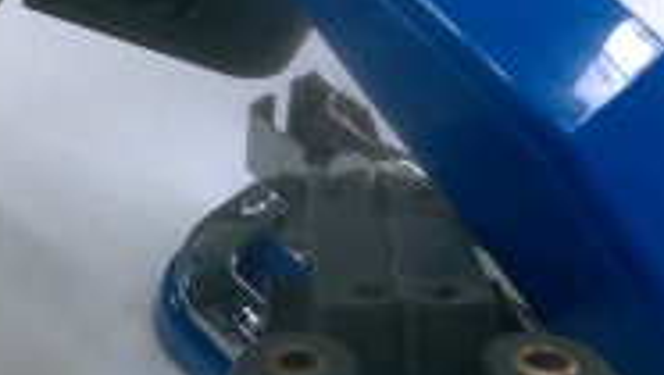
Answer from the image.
Which is more close to camera, the spot at pixel x=633, y=330 or the spot at pixel x=69, y=133?
spot at pixel x=633, y=330

How far into the scene is the spot at pixel x=55, y=283, counting from the camera, in cm?
13.9

How far is the spot at pixel x=651, y=94 from where the picture was taken, in cm?
8.2

If you measured straight from the spot at pixel x=473, y=94 to the spot at pixel x=633, y=330 with a ruler, what would you get, in cm?
3.0

What's the camera depth reading for the spot at pixel x=473, y=94, in cm?
8.0

what depth is the spot at pixel x=555, y=23 at
Give it in cm.
8.2

What distance is there between the spot at pixel x=555, y=23 and the spot at pixel x=55, y=283, in cm?
10.0

From where this photo was taken, how far away is the spot at pixel x=451, y=105, in cm?
8.2

